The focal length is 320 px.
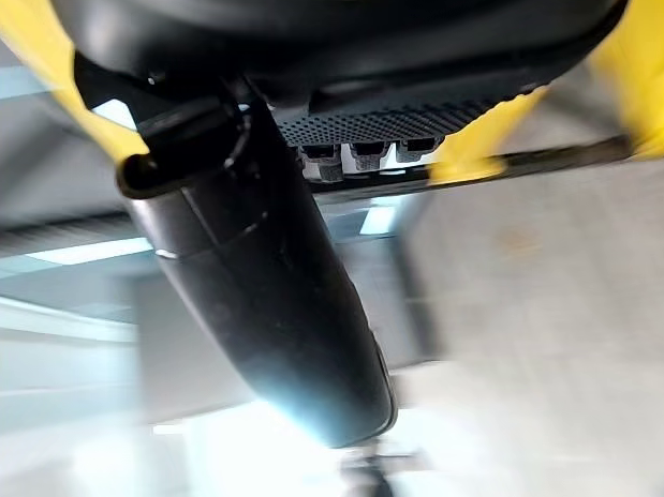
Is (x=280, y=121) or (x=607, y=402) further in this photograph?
(x=607, y=402)

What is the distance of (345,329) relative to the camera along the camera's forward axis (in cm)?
7.1

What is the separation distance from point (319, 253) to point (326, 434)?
51 mm

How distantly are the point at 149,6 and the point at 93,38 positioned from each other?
0.011m

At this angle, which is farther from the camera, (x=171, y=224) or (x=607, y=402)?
(x=607, y=402)

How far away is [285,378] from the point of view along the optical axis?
0.070 m

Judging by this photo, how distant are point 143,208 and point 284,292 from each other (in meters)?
0.027

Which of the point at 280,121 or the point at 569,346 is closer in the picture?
the point at 280,121

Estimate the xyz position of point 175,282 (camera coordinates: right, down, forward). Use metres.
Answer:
(-0.029, 0.006, 0.060)

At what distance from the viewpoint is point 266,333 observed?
0.064 metres

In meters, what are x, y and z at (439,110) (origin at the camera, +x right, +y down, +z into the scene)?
(0.022, -0.028, 0.067)

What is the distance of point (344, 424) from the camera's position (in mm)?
82

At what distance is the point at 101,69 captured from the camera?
50 millimetres

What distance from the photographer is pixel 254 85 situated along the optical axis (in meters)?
0.055

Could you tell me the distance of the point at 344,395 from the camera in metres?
0.077

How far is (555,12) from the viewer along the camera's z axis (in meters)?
0.046

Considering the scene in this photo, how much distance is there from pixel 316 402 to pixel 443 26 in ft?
0.249

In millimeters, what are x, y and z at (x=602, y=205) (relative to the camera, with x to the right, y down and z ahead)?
(703, -112, 835)

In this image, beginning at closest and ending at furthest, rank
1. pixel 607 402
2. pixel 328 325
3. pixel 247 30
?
pixel 247 30 < pixel 328 325 < pixel 607 402

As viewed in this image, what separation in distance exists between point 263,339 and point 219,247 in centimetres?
2.1

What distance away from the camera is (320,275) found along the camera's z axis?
64mm

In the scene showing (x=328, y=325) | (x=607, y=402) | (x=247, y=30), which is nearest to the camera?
(x=247, y=30)
